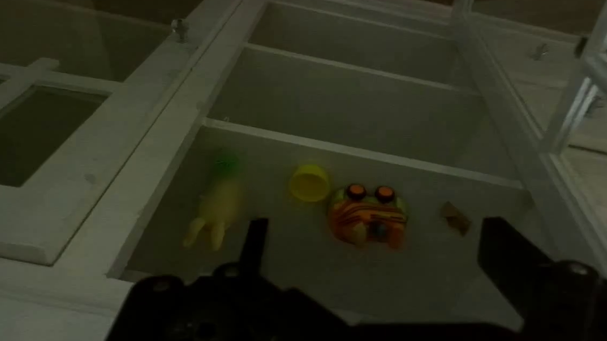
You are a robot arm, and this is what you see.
### Which one is closer to the lens, point column 349, row 114 or the orange toy vehicle @ column 367, row 215, in this image?
the orange toy vehicle @ column 367, row 215

### How far apart, point to point, are point column 349, row 114 and the orange toy vehicle @ column 367, row 215, in cm? No need to be exact.
34 centimeters

### How far from the camera would you say point column 432, row 125 is, in cm? No need to be exact.
85 centimeters

### closer one? point column 516, row 154 / point column 597, row 83
point column 597, row 83

### Farther one, point column 208, row 310 or point column 202, row 61?
point column 202, row 61

### Tell me how far into the scene point column 305, row 104 sits, measured from the camera. Give it in cm. No need to be exact.
85 centimeters

